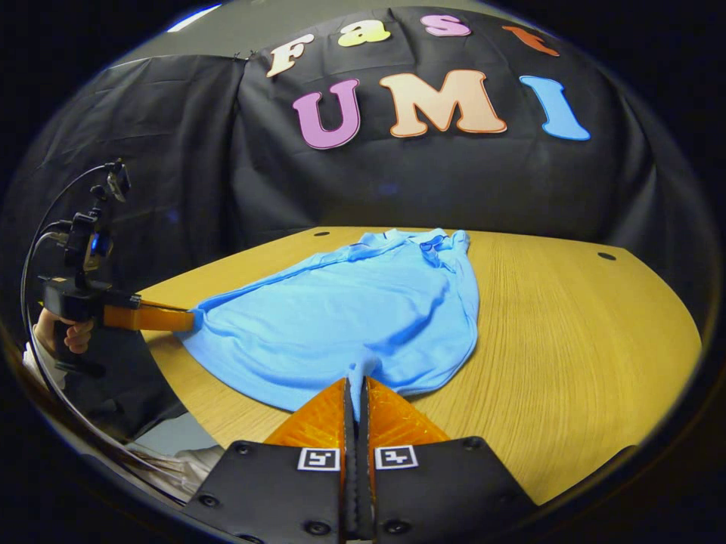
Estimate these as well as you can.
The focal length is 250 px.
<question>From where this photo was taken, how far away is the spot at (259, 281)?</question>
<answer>About 0.41 m</answer>
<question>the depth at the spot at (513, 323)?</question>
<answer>About 0.23 m</answer>
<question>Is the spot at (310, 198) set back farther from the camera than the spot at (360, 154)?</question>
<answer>Yes</answer>
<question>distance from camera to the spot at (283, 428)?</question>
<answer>About 0.08 m</answer>
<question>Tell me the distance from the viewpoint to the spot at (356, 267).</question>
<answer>About 0.46 m</answer>
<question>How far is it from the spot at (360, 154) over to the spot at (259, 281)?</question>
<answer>About 0.61 m</answer>
